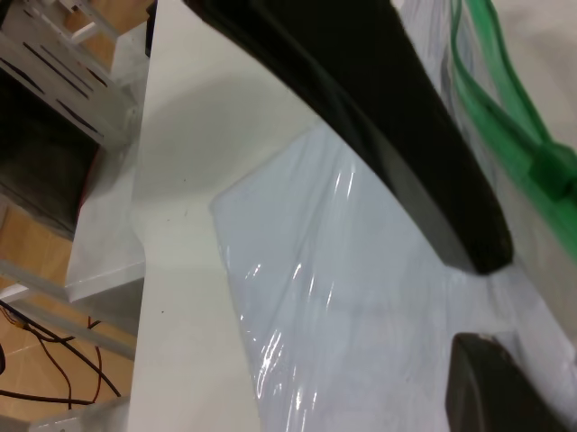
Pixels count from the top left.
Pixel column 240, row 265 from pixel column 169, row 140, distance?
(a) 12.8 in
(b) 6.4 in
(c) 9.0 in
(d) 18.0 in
(b) 6.4 in
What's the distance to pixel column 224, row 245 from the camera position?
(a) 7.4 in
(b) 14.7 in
(b) 14.7 in
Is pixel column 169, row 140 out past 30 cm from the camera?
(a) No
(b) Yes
(b) Yes
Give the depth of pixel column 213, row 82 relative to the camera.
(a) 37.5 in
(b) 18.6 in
(b) 18.6 in
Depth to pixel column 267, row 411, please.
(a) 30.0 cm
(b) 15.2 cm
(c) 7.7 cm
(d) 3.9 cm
(a) 30.0 cm
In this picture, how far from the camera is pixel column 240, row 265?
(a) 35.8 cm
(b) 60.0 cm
(a) 35.8 cm
